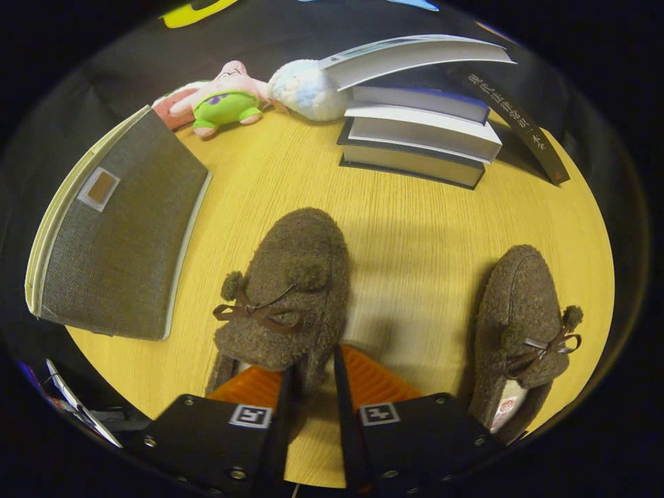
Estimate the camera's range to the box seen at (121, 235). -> 14.3 cm
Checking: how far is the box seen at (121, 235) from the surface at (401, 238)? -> 26.9 cm
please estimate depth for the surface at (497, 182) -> 22.5 cm
